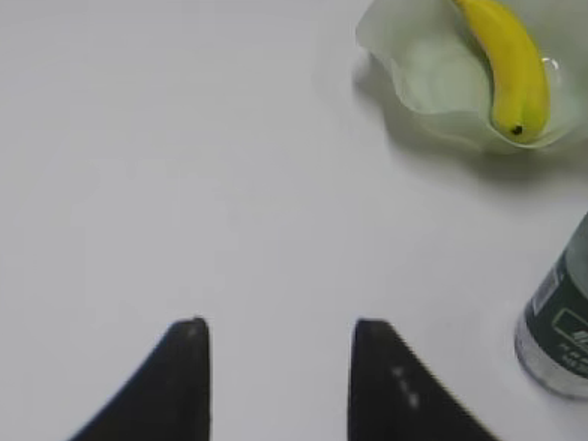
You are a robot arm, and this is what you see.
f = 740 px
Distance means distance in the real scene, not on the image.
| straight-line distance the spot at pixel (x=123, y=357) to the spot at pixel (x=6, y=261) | 9.3 centimeters. |
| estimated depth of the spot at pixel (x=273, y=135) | 50.6 centimeters. |
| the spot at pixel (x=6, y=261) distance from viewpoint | 41.6 centimeters. |
